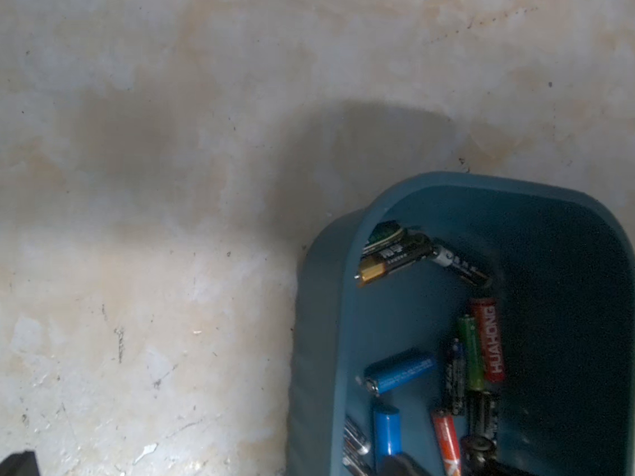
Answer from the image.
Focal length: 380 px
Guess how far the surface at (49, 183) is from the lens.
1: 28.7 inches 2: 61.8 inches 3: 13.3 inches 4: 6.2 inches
4
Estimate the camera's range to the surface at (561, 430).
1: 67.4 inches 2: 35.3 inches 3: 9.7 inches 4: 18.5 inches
3
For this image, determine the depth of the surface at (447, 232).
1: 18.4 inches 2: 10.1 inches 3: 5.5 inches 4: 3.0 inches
2
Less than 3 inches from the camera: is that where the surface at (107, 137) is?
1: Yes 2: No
2
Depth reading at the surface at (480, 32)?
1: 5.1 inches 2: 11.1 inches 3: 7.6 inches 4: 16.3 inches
2
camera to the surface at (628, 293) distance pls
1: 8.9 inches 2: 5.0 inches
1
